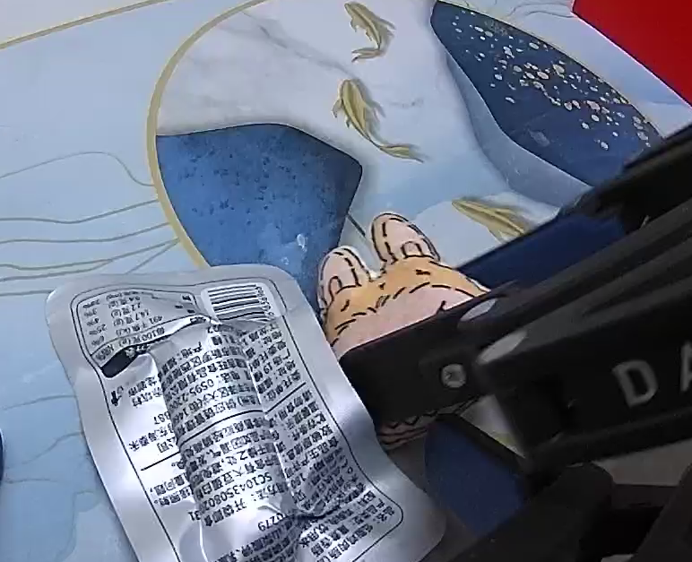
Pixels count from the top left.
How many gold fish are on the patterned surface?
There are three gold fish.
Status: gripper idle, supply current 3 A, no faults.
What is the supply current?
3 A
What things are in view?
A printed silver packet, a flat cartoon animal with two upright ears, a black gripper, a red item at the corner and a blue and white patterned surface.
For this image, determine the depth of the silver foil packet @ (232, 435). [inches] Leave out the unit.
5.5
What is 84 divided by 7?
12
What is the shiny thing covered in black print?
A silver foil packet
